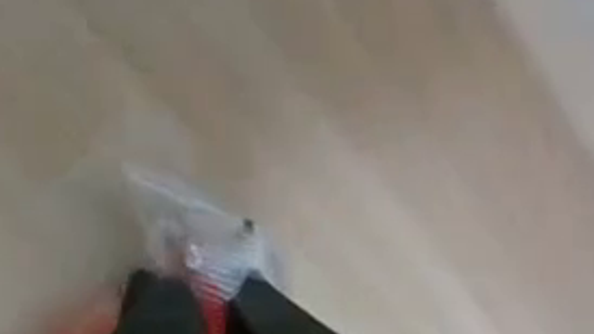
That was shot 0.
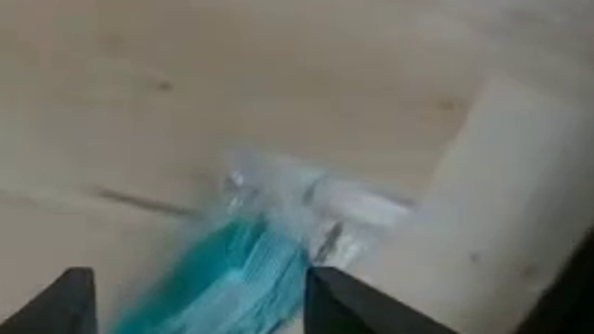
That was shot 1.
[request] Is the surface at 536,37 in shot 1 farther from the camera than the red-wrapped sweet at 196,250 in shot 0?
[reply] yes
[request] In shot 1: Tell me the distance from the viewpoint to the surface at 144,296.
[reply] 0.138 m
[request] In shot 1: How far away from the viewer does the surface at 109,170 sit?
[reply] 0.123 m
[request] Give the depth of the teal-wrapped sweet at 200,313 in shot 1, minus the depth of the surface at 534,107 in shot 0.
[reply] 0.027 m
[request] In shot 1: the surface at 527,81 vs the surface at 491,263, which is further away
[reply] the surface at 491,263
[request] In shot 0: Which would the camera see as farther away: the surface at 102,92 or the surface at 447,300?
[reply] the surface at 447,300
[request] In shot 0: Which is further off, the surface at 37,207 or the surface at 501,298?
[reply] the surface at 501,298
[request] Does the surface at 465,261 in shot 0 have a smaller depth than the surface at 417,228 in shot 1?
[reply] yes
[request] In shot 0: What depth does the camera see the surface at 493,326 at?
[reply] 0.132 m
